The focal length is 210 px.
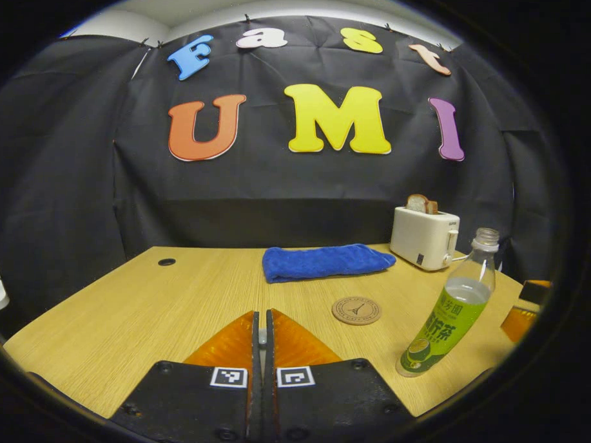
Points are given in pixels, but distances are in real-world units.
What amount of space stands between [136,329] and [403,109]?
3.254ft

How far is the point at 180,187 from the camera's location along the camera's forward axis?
2.031 feet

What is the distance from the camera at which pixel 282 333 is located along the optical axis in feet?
0.360

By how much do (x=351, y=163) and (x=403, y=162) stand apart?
7.48 inches

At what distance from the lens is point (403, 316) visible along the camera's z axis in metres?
0.282

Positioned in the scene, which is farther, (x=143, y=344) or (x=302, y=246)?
(x=302, y=246)

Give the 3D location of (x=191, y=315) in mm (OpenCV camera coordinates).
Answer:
(-168, 181, 278)

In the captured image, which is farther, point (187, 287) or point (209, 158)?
point (209, 158)

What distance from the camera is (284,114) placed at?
0.596 meters

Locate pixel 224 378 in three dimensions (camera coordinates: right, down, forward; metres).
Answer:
(-0.024, 0.071, 0.055)

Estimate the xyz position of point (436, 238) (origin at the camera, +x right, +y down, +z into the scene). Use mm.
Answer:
(348, 42, 415)

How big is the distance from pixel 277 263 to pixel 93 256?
0.699 metres

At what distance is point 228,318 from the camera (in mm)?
288

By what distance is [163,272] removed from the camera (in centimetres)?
43.0

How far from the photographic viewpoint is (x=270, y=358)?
3.19 inches

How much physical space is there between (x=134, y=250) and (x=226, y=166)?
55.1cm

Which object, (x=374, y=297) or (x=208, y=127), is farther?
(x=208, y=127)

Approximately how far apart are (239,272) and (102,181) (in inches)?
26.62

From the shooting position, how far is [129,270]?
0.405 meters

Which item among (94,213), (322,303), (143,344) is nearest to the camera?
(143,344)

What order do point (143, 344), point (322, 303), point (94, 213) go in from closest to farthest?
1. point (143, 344)
2. point (322, 303)
3. point (94, 213)

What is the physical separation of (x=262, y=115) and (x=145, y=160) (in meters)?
0.471

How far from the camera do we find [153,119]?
0.569 m
